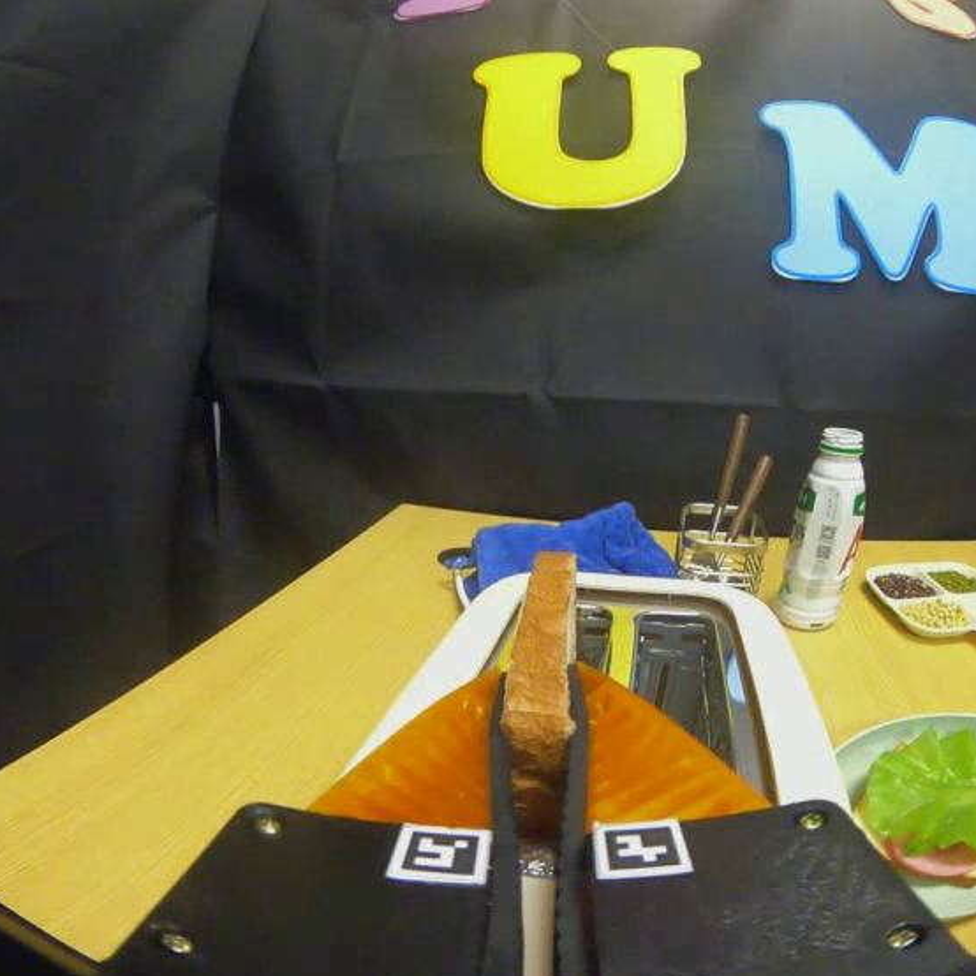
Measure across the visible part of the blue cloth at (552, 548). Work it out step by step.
True size: about 16.0 cm
Opposite edges: (475, 556), (653, 539)
Apparent size = sqrt((653 - 475)^2 + (556 - 539)^2) = 179 px
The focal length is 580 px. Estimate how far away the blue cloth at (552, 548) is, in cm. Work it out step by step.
Distance = focal length * true size / apparent size = 580 * 16.0 / 179 = 51.8 cm
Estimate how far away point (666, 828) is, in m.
0.07
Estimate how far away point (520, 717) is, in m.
0.11
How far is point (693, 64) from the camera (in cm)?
59.4
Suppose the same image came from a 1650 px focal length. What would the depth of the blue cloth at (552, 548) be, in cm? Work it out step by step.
Distance = focal length * true size / apparent size = 1650 * 16.0 / 179 = 147.5 cm
